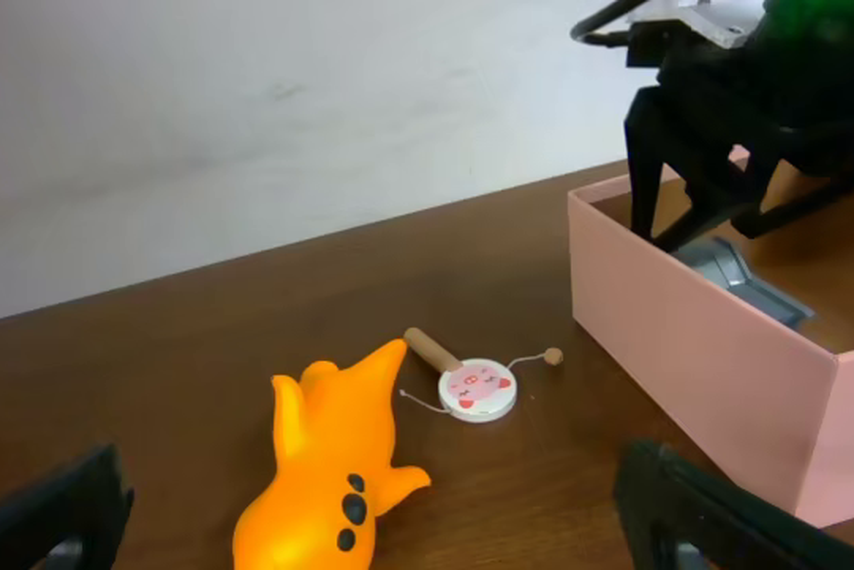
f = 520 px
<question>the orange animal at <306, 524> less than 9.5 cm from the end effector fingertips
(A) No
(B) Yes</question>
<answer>(A) No</answer>
